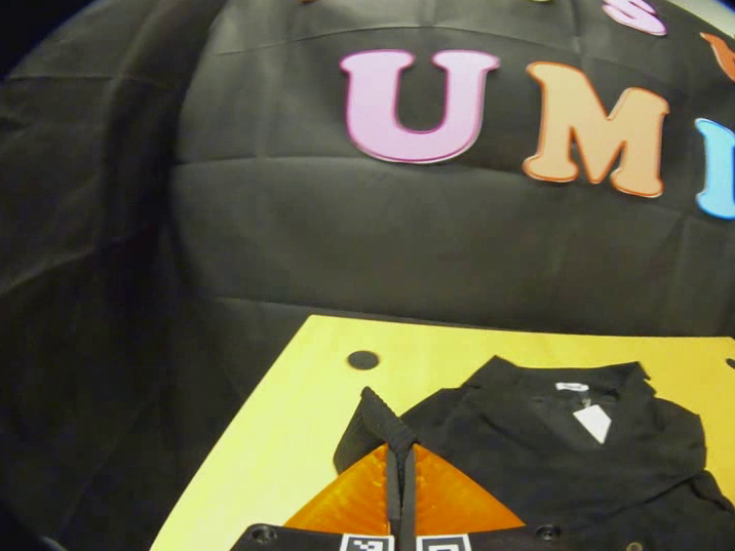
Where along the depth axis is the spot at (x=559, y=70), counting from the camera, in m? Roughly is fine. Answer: 0.42 meters.
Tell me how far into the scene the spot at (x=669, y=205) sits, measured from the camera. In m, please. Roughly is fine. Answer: 0.46 meters.
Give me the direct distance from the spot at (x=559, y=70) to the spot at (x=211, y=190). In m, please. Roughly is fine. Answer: 0.79 meters.
